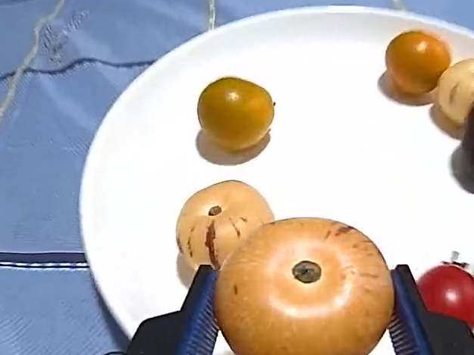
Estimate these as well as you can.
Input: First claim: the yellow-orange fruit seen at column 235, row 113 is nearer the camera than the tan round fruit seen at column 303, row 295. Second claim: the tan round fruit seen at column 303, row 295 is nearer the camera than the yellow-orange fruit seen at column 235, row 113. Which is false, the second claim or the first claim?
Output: The first claim.
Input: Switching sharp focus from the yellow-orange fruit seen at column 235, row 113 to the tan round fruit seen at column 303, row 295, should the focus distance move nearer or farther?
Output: Nearer.
